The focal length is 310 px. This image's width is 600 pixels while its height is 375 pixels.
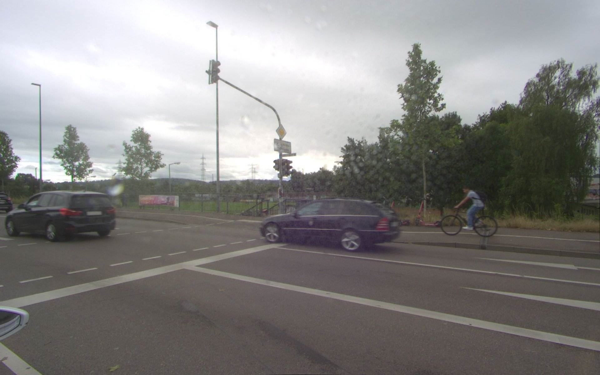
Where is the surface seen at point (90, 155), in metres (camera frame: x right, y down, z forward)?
(-22.99, -3.95, 33.68)

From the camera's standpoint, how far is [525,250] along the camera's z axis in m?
8.28

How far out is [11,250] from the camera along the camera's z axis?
8.20m

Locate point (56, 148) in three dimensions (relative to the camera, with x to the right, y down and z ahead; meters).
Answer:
(-24.36, -4.28, 30.58)

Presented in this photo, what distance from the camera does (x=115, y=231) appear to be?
10949mm

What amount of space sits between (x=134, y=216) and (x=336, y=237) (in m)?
14.8

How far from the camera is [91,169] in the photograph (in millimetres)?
33148

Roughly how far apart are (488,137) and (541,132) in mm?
6319

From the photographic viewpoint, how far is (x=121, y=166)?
88.2ft

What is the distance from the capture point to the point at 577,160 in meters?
30.4

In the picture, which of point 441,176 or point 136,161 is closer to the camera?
point 136,161

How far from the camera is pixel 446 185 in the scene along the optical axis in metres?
36.0

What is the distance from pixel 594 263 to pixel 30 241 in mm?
15625

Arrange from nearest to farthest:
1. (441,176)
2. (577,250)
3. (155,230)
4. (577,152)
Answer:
(577,250)
(155,230)
(577,152)
(441,176)

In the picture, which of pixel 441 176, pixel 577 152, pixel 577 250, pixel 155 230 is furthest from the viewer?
pixel 441 176

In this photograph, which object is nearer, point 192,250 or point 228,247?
point 192,250

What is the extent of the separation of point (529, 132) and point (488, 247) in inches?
1125

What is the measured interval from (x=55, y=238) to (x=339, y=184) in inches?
1567

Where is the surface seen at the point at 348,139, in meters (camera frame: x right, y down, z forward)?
(6.54, -7.10, 41.93)

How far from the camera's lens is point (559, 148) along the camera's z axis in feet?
94.5

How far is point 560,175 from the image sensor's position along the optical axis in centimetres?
3075

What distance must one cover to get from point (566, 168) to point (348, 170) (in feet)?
77.8
